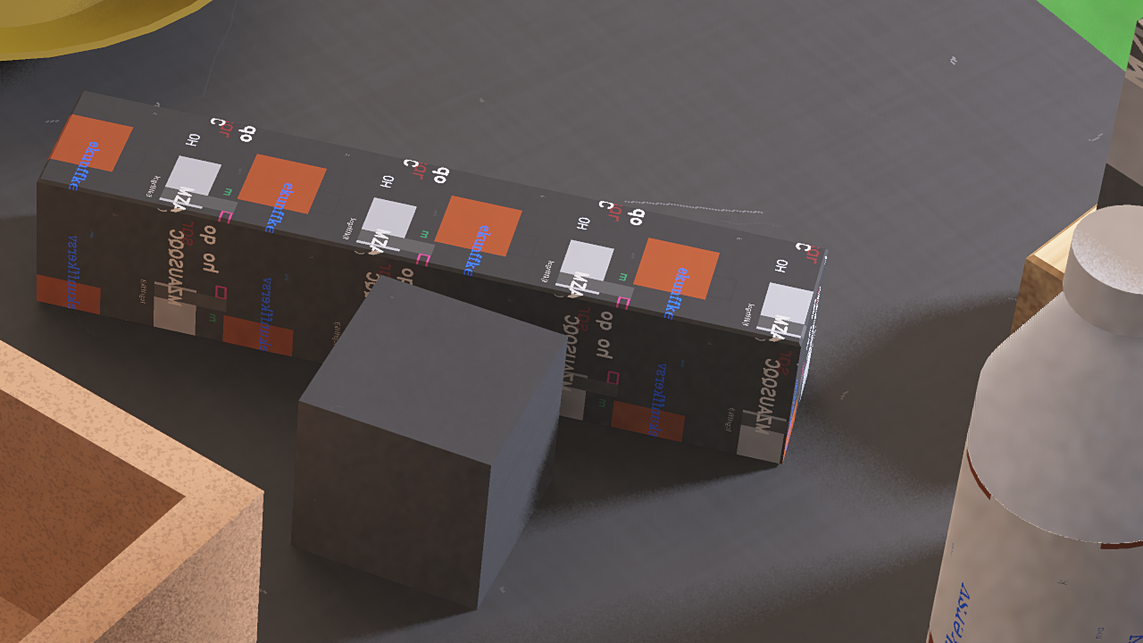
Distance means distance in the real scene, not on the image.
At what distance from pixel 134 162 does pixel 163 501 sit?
15.2cm

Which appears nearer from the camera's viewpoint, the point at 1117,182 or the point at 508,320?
the point at 1117,182

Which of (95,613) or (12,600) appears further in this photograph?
(12,600)

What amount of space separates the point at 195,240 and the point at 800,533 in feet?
0.575

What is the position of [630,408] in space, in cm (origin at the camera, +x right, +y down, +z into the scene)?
(1.6, 2.3, 115.7)

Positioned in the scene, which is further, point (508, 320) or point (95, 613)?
point (508, 320)

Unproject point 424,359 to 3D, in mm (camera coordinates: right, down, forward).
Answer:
(-37, 9, 1102)

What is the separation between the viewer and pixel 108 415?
1.045m

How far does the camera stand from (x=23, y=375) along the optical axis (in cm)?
105.3

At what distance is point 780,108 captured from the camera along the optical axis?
1.266 metres

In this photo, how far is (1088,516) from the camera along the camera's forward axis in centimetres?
100.7

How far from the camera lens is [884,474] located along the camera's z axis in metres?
1.159

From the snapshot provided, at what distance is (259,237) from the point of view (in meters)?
1.147

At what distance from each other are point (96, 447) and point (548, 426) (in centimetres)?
13.6

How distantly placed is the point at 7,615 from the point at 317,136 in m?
0.205

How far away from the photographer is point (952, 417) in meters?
1.178

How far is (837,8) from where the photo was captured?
1.302 m
